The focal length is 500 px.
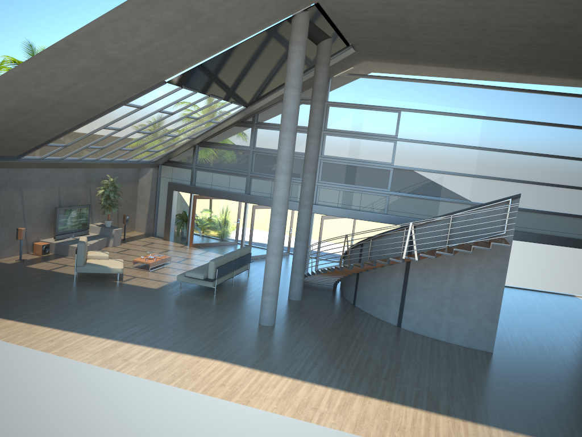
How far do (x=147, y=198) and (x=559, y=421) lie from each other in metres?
16.3

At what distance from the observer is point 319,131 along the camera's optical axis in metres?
13.2

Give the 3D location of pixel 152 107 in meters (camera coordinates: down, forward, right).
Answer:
(-2.86, 12.98, -3.58)

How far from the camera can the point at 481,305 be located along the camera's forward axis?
11.4 meters

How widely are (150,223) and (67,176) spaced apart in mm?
4463

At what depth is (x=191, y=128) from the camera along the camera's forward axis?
16.5 m

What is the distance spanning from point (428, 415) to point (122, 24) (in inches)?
323

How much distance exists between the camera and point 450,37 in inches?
480

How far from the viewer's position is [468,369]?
33.9ft

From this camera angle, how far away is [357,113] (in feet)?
54.9

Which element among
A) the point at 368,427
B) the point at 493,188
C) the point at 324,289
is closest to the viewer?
the point at 368,427

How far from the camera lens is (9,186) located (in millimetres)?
14403

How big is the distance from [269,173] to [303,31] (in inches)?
301

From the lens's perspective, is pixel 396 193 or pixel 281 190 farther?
pixel 396 193

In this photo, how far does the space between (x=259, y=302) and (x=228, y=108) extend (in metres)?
6.32

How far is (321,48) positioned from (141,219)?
1123 cm

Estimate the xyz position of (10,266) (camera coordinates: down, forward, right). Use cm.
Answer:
(132, 1384, -770)

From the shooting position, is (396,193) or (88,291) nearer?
(88,291)

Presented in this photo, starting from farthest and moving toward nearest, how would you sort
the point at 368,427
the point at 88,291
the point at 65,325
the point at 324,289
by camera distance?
the point at 324,289 → the point at 88,291 → the point at 65,325 → the point at 368,427

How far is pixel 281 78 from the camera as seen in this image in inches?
577

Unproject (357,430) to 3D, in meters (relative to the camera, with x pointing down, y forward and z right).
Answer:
(3.16, 7.53, 1.00)

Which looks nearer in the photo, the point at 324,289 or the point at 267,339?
the point at 267,339

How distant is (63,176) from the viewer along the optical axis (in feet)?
53.8
